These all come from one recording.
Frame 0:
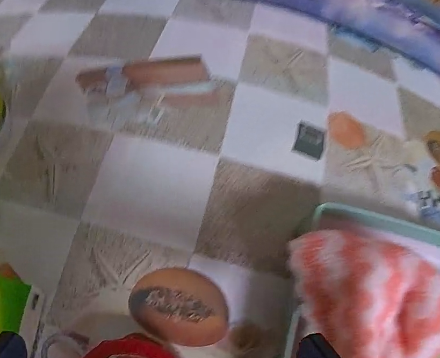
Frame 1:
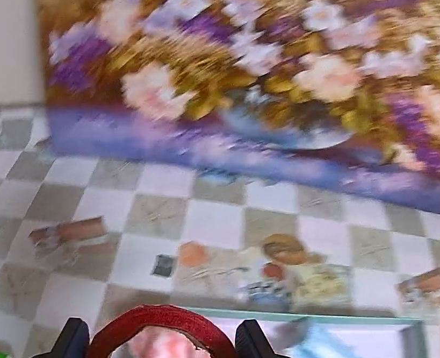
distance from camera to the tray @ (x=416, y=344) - 28.0 cm
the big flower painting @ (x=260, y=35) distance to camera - 34.6 cm
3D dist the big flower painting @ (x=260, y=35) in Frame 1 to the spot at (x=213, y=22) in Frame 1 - 5.3 cm
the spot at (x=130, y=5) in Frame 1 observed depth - 33.3 cm
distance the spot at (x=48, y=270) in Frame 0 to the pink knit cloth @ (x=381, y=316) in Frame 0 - 17.0 cm
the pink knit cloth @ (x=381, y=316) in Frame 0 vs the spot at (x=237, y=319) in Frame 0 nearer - the pink knit cloth @ (x=381, y=316) in Frame 0
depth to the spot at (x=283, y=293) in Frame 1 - 32.4 cm
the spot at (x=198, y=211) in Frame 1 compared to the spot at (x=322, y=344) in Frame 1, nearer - the spot at (x=322, y=344) in Frame 1
